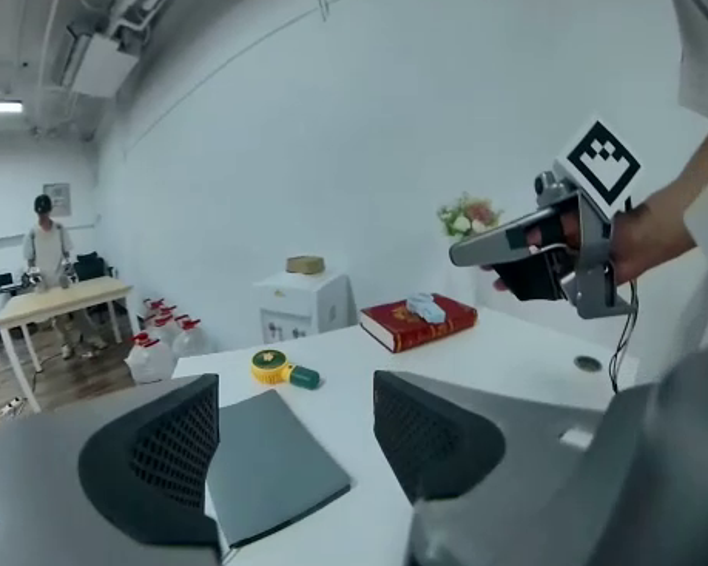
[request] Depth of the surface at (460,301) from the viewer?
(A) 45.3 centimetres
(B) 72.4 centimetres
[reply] B
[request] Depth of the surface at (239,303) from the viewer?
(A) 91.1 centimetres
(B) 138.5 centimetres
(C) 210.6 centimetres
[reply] B
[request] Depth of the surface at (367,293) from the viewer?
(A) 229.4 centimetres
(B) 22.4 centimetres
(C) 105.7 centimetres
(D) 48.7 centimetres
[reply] C
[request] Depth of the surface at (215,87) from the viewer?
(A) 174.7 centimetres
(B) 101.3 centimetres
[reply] B
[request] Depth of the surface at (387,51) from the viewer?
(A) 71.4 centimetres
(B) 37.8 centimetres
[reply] A
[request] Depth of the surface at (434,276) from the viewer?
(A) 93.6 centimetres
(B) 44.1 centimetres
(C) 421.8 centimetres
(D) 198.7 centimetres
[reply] A
